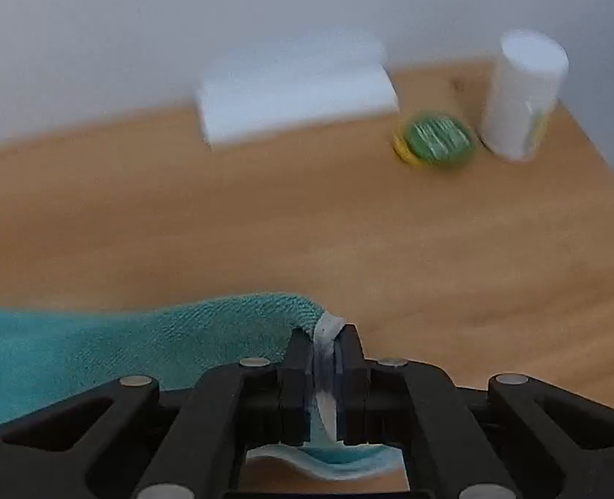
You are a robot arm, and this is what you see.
What is the distance between the camera and the point at (571,287)? In m, please. Answer in JSON. Answer: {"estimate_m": 0.288}
What is the distance between the camera and the point at (144,10)? In m, please. Answer in JSON. Answer: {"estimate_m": 0.320}
What is the distance between the camera and the point at (55,130)? In m, please. Answer in JSON. Answer: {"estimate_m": 0.370}
What is the distance between the camera and the point at (603,24)? In m, please. Answer in JSON. Answer: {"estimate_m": 0.406}
What is the distance between the camera and the point at (216,469)? In m, please. Answer in JSON. Answer: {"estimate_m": 0.068}
What is the distance between the camera and the point at (52,304)? In m, please. Answer in JSON. Answer: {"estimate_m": 0.298}
From the camera, how far is the point at (425,42)? In m, please. Answer in JSON. Answer: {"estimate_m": 0.389}
